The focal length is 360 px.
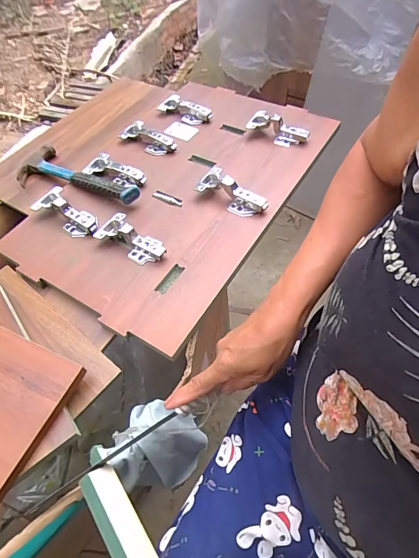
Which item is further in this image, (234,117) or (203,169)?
(234,117)

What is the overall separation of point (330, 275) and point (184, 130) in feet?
1.588

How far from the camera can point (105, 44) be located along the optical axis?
2.065 meters

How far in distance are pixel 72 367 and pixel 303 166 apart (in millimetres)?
483

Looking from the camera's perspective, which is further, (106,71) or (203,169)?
(106,71)

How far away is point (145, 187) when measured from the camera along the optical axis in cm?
61.5

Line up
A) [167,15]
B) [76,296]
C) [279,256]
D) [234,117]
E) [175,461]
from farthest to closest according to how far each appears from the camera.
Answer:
[167,15]
[279,256]
[234,117]
[76,296]
[175,461]

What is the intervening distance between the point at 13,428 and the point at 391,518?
364mm

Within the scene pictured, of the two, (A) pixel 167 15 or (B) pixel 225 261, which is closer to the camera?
(B) pixel 225 261

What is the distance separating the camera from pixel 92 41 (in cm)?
210.6

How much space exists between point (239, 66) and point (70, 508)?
3.713 feet

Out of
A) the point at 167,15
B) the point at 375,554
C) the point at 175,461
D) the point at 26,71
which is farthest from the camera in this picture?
the point at 167,15

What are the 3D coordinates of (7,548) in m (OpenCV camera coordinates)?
(-0.202, 0.269, 0.358)

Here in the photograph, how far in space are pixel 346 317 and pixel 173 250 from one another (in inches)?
13.14

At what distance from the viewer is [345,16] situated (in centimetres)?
85.1

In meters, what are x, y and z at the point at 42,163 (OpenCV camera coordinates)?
(-0.303, -0.210, 0.651)

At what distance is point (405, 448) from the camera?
0.758ft

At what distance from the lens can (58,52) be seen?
78.42 inches

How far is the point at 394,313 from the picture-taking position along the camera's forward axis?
0.722ft

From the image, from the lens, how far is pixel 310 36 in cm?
94.4

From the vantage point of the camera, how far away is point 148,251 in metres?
0.525

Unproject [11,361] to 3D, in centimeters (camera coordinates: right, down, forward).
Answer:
(-23.6, 9.8, 42.7)

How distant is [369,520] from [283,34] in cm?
100.5
